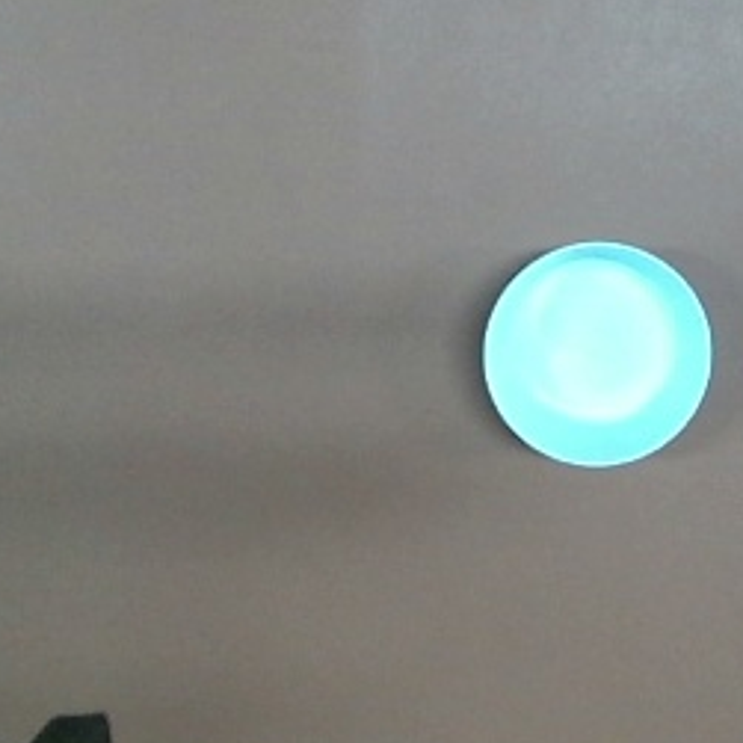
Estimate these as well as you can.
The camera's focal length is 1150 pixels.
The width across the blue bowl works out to 0.123 m.
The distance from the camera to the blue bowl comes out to 0.632 m.
